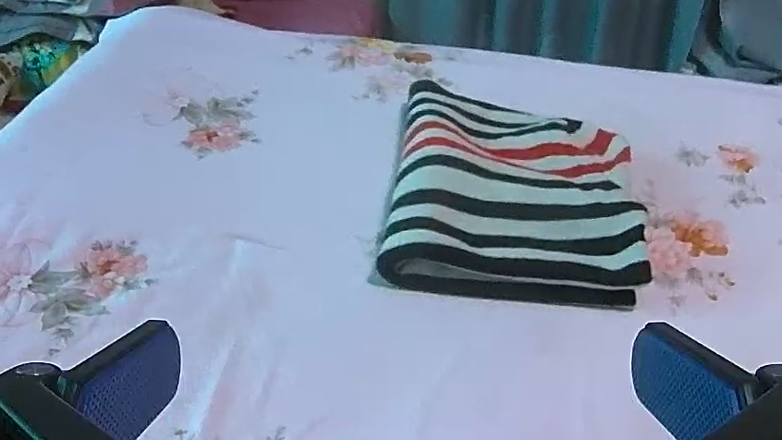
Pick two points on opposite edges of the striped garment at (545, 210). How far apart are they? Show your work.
True span ~ 25.7 cm
Endpoints: (391, 181), (647, 230)
Apparent span = sqrt((647 - 391)**2 + (230 - 181)**2) = 261 px
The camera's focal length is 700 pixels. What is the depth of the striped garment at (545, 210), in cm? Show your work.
Depth = focal length * true span / apparent span = 700 * 25.7 / 261 = 68.9 cm
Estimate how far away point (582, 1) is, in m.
1.870
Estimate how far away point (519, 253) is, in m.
0.610
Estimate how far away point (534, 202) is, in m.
0.670
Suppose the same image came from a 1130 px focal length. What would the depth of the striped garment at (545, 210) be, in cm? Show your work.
Depth = focal length * true span / apparent span = 1130 * 25.7 / 261 = 111.3 cm
